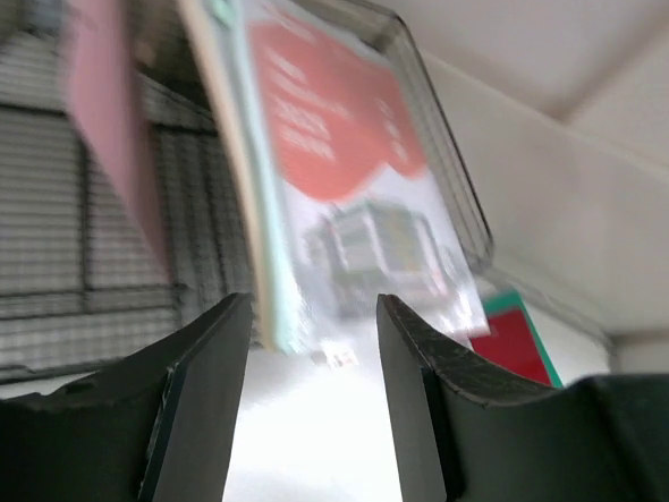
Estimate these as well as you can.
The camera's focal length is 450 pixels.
Input: Quick one: depth of pixel 601,68? Report lengths in inches. Tell me briefly.
Output: Judging by eye, pixel 601,68 is 19.1 inches from the camera.
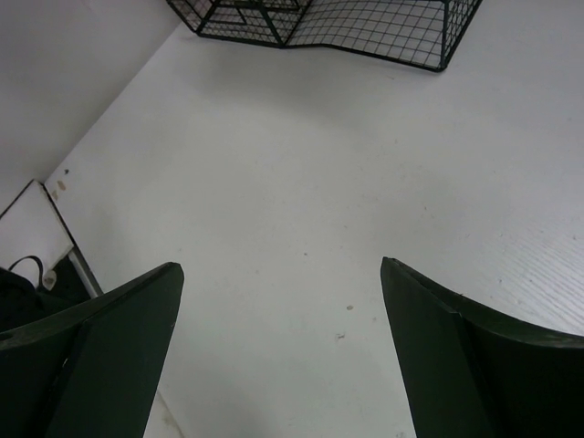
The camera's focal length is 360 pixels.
Input: Quick one: depth of pixel 196,324? Report lengths in inches. Tell me briefly.
Output: Judging by eye, pixel 196,324 is 15.4 inches from the camera.
